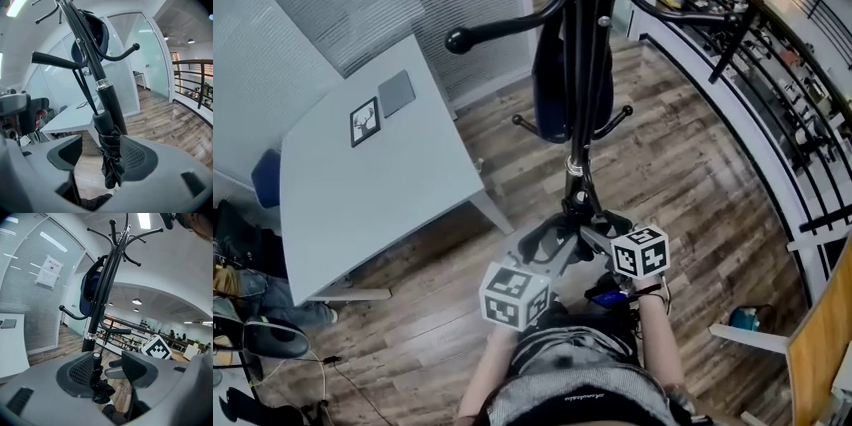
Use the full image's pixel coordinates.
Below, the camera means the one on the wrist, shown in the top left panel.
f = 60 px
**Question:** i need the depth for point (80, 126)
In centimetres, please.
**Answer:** 45.8 centimetres

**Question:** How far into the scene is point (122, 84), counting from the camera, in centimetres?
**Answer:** 126.9 centimetres

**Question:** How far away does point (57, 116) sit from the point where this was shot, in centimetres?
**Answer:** 100.4 centimetres

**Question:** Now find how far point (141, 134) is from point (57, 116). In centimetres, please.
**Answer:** 159.4 centimetres

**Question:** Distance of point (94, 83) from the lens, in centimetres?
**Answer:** 129.8 centimetres

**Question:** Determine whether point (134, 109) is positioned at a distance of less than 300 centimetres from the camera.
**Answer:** yep

